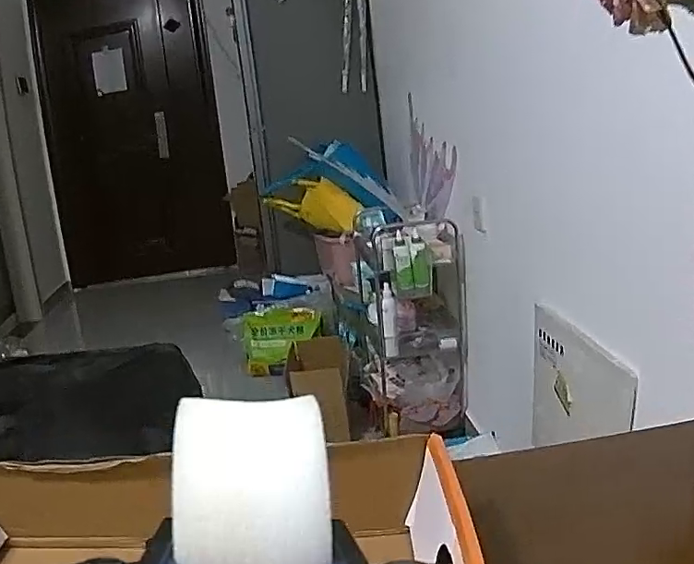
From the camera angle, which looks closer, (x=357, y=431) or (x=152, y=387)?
(x=152, y=387)

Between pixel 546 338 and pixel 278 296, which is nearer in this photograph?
pixel 546 338

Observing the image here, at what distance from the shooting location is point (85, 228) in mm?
4514

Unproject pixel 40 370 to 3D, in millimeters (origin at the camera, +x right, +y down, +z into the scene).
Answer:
(-552, 152, 1149)

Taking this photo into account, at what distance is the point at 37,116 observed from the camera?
4.220 metres

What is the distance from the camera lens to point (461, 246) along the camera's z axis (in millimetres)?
1952

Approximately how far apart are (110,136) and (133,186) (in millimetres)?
384

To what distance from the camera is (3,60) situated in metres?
3.652

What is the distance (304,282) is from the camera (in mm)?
2813

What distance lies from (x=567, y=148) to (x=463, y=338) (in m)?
0.914

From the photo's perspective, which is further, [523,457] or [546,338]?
[546,338]

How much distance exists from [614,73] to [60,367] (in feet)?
3.504

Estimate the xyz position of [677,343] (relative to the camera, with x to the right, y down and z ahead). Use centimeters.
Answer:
(48.3, 7.5, 91.6)

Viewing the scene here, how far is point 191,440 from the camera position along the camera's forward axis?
0.392 ft

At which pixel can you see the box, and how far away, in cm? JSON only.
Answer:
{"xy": [87, 493], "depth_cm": 41.1}

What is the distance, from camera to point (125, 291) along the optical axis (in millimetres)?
4426

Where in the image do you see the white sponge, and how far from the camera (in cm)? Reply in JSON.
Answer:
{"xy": [252, 521], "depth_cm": 11.1}

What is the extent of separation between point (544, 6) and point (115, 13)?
12.461 feet

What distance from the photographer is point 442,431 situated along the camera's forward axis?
81.22 inches
